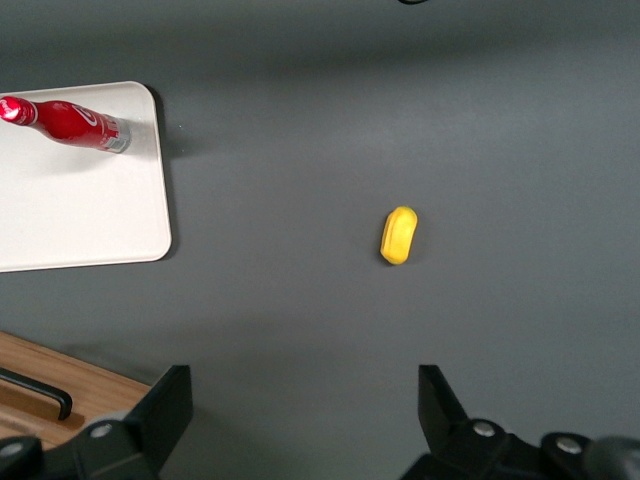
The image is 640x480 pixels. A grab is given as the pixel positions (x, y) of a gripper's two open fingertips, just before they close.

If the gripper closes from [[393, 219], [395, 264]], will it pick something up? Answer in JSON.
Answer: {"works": false, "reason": "finger_hits_object"}

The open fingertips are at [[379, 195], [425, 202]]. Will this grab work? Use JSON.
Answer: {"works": false, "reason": "slips"}

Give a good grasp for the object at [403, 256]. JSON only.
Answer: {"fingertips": [[376, 229], [415, 238]]}

